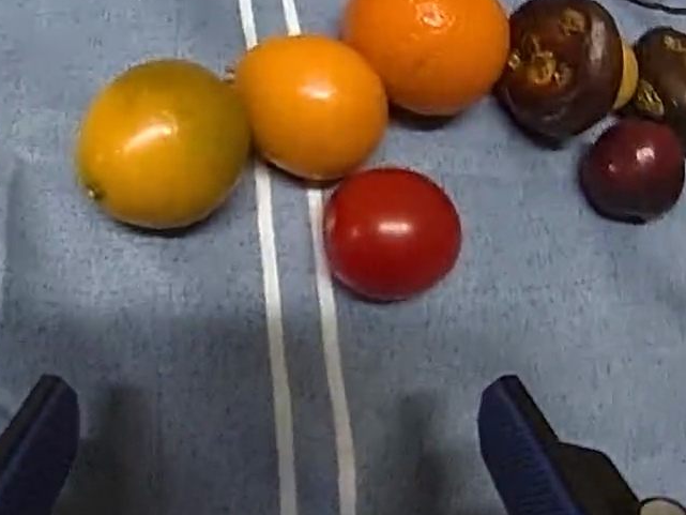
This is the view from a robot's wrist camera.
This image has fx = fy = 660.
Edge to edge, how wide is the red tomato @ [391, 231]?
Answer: roughly 1.3 inches
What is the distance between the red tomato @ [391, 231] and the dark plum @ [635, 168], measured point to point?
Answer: roughly 3.1 inches
